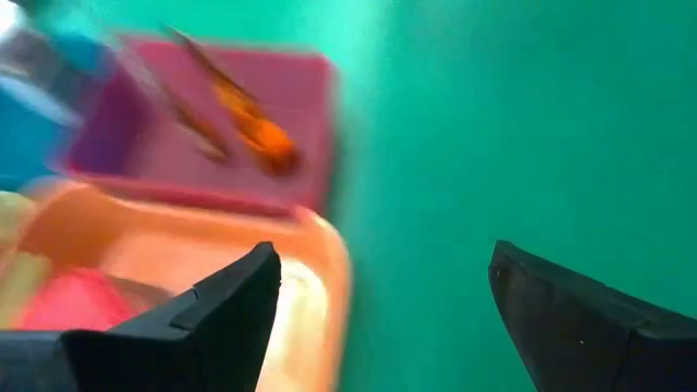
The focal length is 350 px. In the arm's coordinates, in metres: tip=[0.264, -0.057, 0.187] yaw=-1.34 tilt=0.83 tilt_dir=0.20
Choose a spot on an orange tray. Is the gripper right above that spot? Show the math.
Orange tray: pixel (174, 271)
Where the gripper would land: (360, 332)
Offset right in the picture ~ -0.146 m
Offset up in the picture ~ 0.044 m
Picture right, in the arm's axes = (cos(yaw), sin(yaw)) = (cos(-1.34), sin(-1.34)) = (0.229, -0.973)
Picture up, in the arm's axes = (-sin(yaw), cos(yaw)) = (0.973, 0.229)
Move = offset right * picture right + offset up * picture up = -0.146 * (0.229, -0.973) + 0.044 * (0.973, 0.229) = (0.009, 0.152) m
Goal = tip + move = (0.264, -0.057) + (0.009, 0.152) = (0.273, 0.095) m
Distance to move = sqrt(0.009**2 + 0.152**2) = 0.152 m
Lined up (within 0.02 m)? 0.152 >= 0.02, so no
